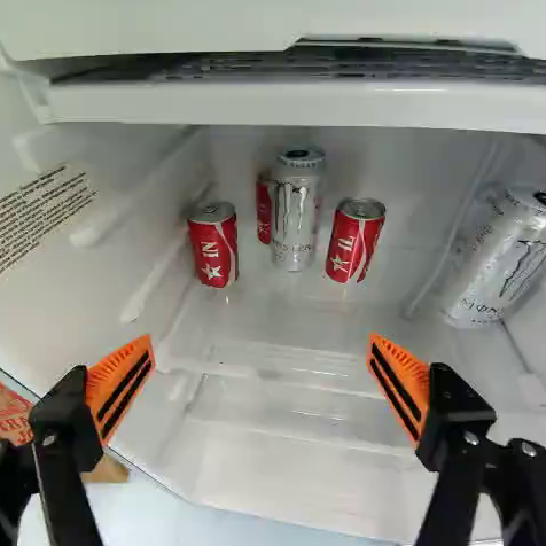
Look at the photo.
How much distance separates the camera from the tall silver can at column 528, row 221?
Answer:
221 mm
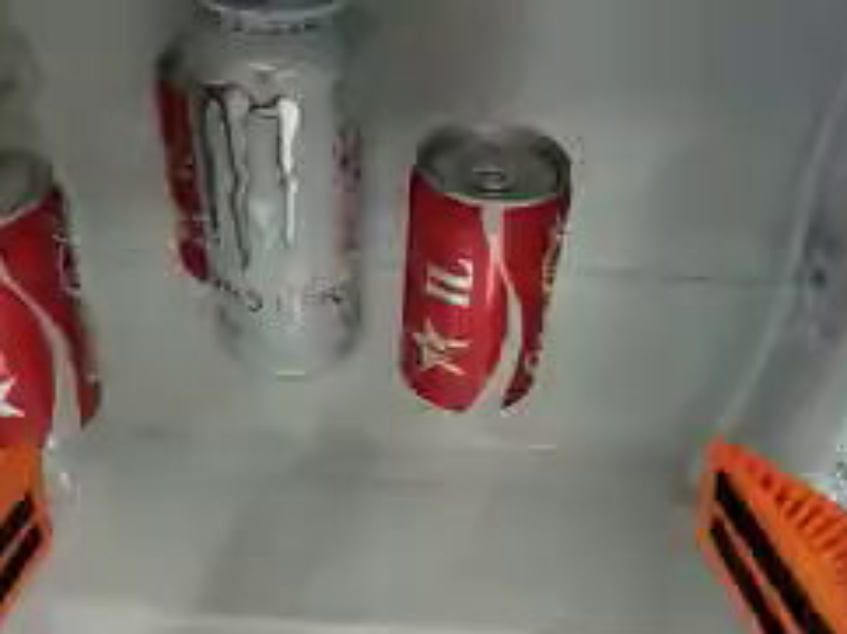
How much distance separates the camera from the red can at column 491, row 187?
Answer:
282 mm
